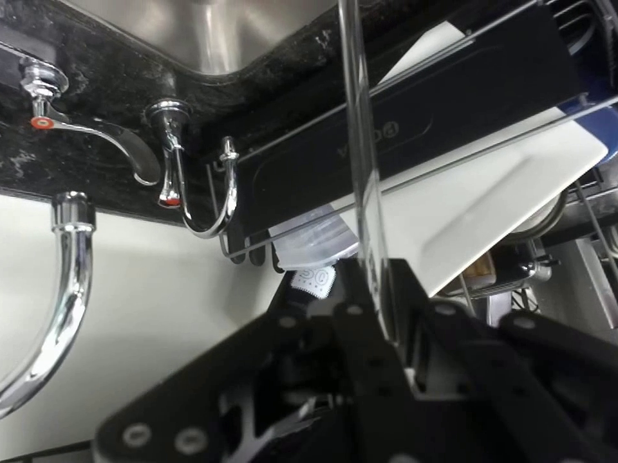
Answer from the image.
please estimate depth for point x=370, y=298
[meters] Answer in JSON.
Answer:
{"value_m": 0.138}
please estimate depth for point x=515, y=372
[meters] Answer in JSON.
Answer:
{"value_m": 0.096}
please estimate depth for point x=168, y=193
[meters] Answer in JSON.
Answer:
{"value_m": 0.503}
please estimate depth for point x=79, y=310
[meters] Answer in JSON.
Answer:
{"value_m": 0.230}
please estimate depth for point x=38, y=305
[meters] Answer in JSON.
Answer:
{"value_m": 0.426}
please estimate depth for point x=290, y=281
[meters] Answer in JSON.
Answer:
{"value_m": 0.600}
